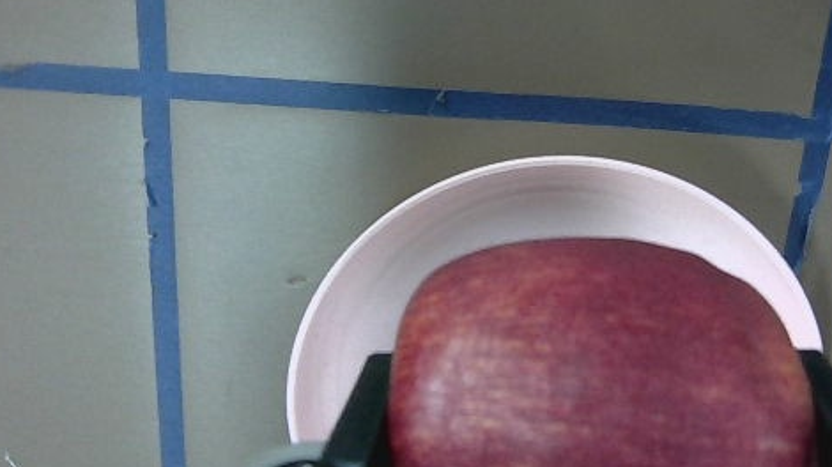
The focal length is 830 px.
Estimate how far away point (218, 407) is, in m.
0.331
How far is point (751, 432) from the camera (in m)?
0.122
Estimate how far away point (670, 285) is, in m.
0.137
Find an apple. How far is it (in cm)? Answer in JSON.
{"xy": [602, 409], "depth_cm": 12.1}
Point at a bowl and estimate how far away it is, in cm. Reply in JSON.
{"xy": [560, 193], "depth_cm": 29.2}
